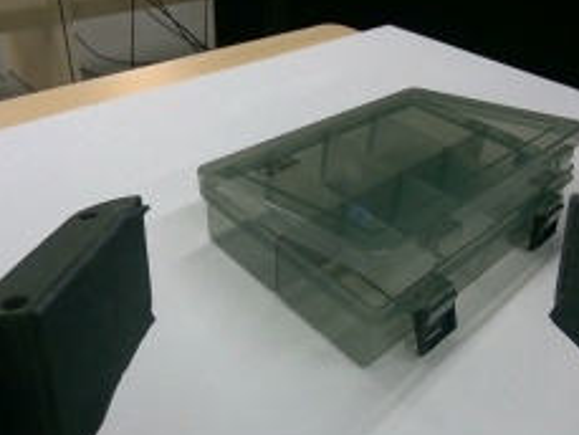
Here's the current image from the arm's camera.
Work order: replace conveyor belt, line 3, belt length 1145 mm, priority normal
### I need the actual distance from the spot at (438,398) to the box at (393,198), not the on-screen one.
about 12 centimetres

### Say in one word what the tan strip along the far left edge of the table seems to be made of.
Wood

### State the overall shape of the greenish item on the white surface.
It is a flat rectangular shape.

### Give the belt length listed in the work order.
1145 mm

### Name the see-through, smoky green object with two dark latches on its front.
It is a storage box with divided compartments.

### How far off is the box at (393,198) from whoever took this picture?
about 32 centimetres

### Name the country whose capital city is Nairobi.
Nairobi is the capital of Kenya.

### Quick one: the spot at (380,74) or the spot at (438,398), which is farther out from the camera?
the spot at (380,74)

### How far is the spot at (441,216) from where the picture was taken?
about 26 centimetres

